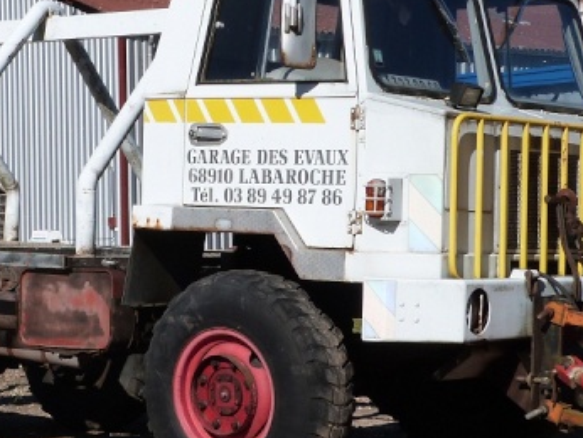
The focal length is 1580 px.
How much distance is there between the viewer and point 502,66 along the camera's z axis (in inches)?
341

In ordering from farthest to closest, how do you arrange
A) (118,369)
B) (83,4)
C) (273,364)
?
(83,4) → (118,369) → (273,364)

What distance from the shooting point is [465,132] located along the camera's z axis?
780 cm

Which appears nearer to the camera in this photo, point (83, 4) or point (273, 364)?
point (273, 364)

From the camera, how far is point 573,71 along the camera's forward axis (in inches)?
367

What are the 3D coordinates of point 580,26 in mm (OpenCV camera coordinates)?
(1717, -1149, 9560)

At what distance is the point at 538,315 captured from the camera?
25.9ft

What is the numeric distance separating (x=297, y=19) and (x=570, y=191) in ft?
5.86

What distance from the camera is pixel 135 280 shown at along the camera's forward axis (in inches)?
342

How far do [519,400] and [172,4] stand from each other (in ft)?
9.44

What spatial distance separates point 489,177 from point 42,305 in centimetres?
287

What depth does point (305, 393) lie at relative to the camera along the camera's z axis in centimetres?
781

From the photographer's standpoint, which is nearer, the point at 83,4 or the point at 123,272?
the point at 123,272

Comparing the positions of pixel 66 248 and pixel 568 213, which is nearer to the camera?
pixel 568 213

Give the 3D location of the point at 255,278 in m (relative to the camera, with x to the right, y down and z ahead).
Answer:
(-0.19, 0.31, 8.14)

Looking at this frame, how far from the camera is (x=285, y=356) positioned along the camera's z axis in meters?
7.88

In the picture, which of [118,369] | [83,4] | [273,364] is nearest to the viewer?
[273,364]

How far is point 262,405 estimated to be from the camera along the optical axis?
808cm

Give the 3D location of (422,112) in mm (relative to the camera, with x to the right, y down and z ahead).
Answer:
(631, -518, 7724)

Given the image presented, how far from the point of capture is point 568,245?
8.24 meters

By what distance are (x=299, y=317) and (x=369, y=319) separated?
1.24ft

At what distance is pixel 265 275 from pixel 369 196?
748 mm

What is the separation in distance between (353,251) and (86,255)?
6.49ft
